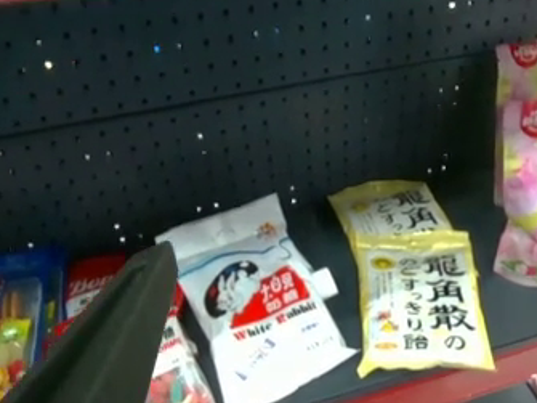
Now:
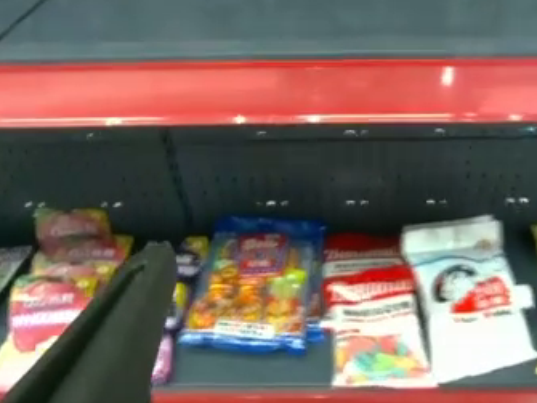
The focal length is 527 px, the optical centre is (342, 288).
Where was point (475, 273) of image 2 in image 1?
[258, 269]
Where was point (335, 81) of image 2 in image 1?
out of view
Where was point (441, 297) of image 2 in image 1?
[218, 310]
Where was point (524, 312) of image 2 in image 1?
[327, 303]
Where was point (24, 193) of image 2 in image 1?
out of view
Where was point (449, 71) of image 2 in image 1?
out of view
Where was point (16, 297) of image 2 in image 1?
out of view
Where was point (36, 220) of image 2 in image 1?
out of view
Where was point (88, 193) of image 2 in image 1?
out of view
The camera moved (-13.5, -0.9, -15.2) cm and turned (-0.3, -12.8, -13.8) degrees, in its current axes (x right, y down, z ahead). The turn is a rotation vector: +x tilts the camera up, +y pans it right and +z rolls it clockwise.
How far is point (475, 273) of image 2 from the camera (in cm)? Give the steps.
Match in image 1: (258, 269)
Lens distortion: small
Without the rotation = (258, 269) rotated by (0.3, 12.8, 13.8) degrees = (383, 261)
Shift in x = 383 - 475 = -92 px
Pixels from centre = 383 - 342 = 41 px
Depth = (focal length * move right - pixels from centre * move ahead) / shift = (527 * (-13.5) - 41 * (-15.2)) / (-92) = (-7114.5 - (-623.2)) / (-92) = -6491.3 / (-92) = 70.6 cm
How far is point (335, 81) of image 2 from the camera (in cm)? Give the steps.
Match in image 1: out of view, so can't triangulate
Estimated depth: about 34.2 cm
